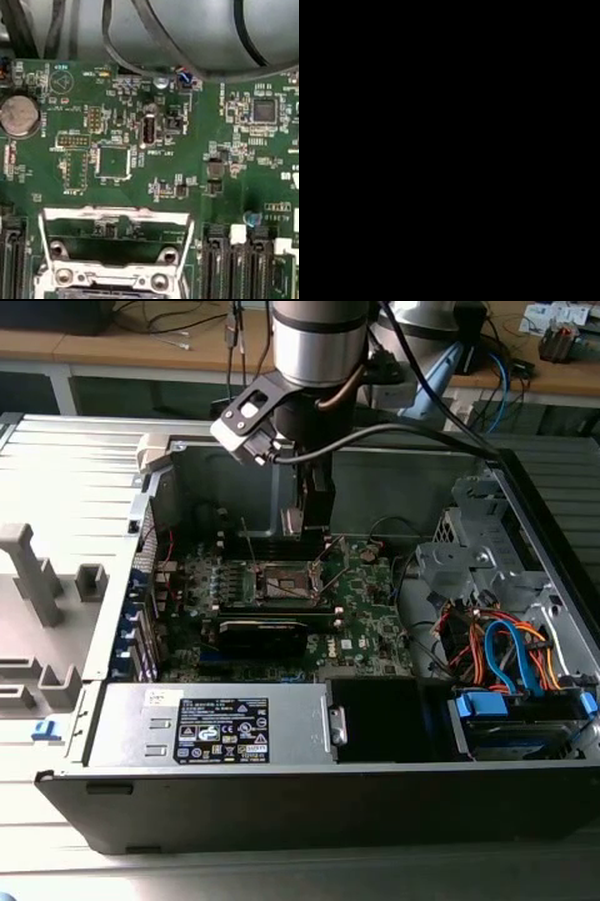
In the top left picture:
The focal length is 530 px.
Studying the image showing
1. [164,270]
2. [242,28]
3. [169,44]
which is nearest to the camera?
[169,44]

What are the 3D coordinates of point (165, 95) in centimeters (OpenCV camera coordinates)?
(0.7, -2.8, 26.9)

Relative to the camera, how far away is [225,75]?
0.261 m

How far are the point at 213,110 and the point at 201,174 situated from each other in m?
0.033

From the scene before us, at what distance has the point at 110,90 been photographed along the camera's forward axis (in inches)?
10.53

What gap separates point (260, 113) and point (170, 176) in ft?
0.180

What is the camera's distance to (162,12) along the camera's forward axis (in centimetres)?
28.7

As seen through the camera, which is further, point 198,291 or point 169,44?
point 198,291

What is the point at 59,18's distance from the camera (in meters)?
0.283

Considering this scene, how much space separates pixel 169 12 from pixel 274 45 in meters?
0.058

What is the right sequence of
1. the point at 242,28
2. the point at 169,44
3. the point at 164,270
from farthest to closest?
the point at 242,28 → the point at 164,270 → the point at 169,44

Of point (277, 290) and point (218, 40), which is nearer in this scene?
point (277, 290)

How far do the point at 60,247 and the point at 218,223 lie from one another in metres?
0.079

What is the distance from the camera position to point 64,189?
262mm

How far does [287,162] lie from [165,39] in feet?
0.314

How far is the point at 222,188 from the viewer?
10.52 inches

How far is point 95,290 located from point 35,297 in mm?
30

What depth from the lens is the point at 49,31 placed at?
282 millimetres

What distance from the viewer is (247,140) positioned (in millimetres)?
270

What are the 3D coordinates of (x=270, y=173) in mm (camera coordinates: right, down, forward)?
(59, 12, 270)

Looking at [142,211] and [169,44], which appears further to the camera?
[142,211]

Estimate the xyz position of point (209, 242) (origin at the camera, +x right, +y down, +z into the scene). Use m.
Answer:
(0.028, 0.045, 0.259)

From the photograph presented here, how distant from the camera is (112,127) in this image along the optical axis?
0.874ft
